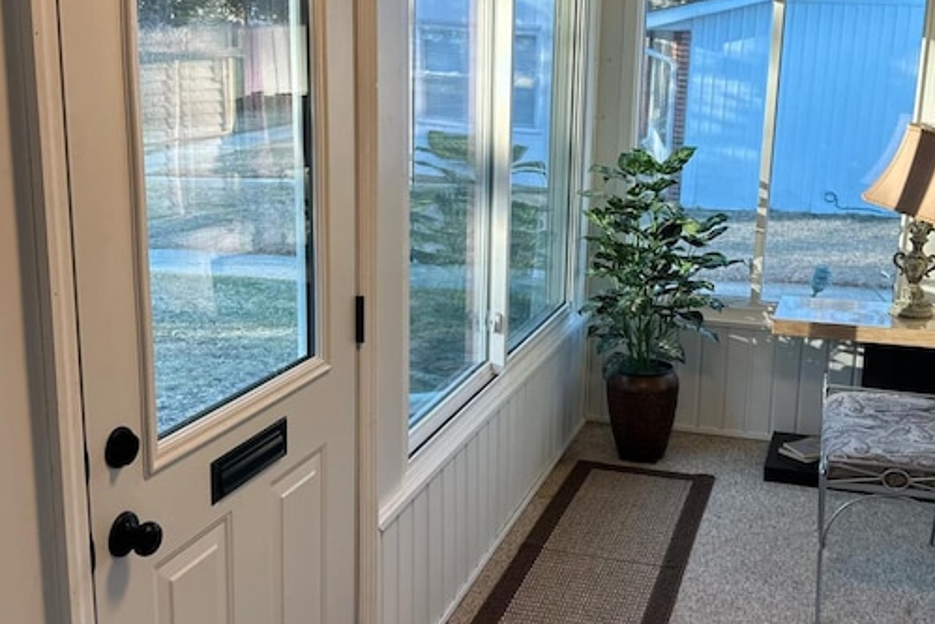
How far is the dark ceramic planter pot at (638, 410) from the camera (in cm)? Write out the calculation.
Endpoints: (642, 374), (642, 463)
Real size ≈ 36.1 cm
Size in pixels = 463 − 374 = 89 px
Focal length ≈ 1110 px
Distance from the camera = focal length × real size ÷ size in pixels = 1110 × 36.1 ÷ 89 = 450.2 cm
